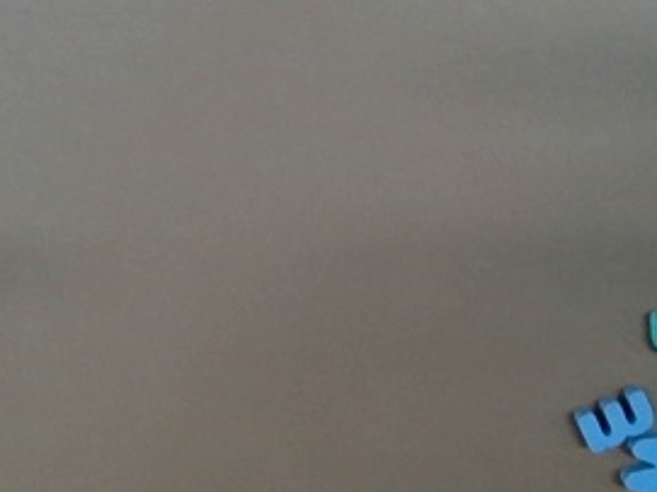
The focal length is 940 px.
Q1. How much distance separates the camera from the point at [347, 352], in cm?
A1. 47.5 centimeters

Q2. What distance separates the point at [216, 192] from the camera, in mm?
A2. 444 millimeters

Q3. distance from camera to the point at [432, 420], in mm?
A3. 490 millimeters

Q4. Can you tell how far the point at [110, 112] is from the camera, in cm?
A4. 42.9 centimeters

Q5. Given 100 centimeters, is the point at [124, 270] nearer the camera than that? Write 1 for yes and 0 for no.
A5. 1

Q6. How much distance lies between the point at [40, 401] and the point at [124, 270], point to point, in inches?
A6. 3.3 inches

